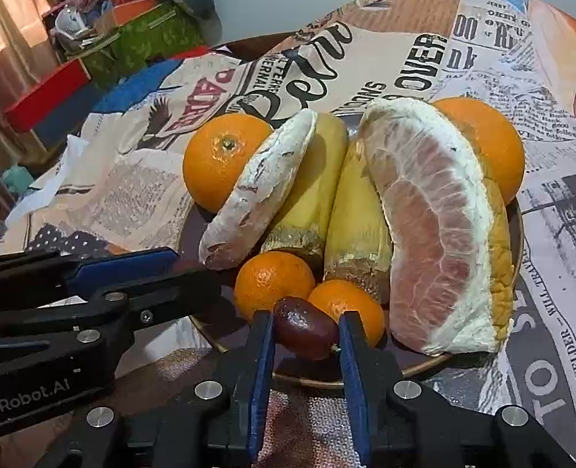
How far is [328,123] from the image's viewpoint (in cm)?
21.5

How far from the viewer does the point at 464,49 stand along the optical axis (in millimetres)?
360

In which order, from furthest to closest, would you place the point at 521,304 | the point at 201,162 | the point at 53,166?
the point at 53,166, the point at 201,162, the point at 521,304

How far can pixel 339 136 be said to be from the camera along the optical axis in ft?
0.689

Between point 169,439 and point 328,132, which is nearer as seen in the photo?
point 169,439

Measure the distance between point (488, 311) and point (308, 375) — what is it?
0.244ft

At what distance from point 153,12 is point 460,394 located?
167.1 centimetres

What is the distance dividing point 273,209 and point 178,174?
0.422ft

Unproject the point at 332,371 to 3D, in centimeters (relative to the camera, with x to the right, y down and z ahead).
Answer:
(1.8, 5.5, 13.5)

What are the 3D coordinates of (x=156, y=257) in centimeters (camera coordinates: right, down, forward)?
(-6.3, 1.1, 16.1)

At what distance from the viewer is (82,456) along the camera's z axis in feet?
0.174

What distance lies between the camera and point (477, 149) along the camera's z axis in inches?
4.73

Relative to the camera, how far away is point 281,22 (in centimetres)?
137.6

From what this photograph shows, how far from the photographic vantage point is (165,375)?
0.162 m

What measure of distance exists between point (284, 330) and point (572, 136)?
26.7 centimetres

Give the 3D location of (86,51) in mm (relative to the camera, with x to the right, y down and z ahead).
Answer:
(-922, -824, 1270)

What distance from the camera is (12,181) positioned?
4.056 feet

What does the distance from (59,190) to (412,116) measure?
15.49 inches

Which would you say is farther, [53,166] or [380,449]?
[53,166]

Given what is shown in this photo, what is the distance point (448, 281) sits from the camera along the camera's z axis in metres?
0.119

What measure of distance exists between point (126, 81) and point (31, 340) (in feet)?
3.395

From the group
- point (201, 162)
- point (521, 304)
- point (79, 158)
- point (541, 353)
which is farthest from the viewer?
point (79, 158)

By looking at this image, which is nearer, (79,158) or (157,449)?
(157,449)
